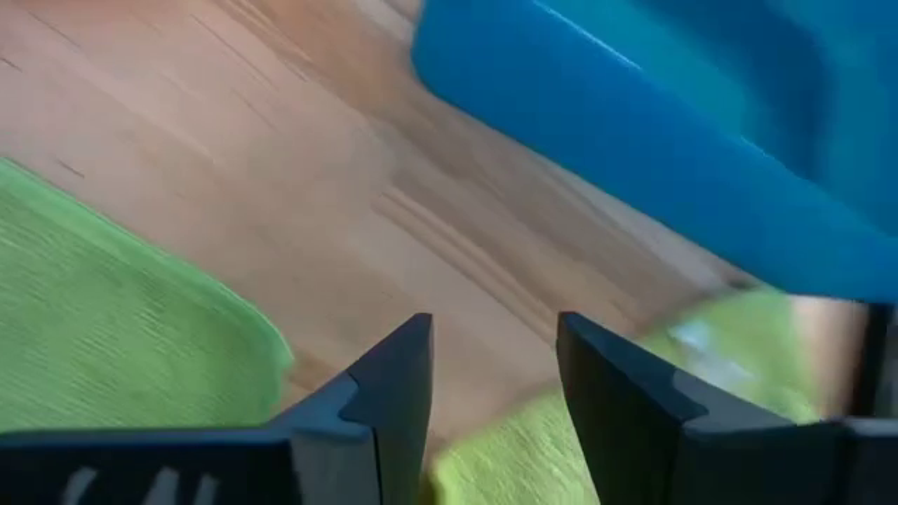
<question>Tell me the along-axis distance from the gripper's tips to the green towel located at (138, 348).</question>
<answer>1.5 cm</answer>
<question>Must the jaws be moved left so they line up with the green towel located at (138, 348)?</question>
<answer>yes</answer>
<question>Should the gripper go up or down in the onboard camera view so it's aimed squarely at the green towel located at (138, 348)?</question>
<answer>down</answer>
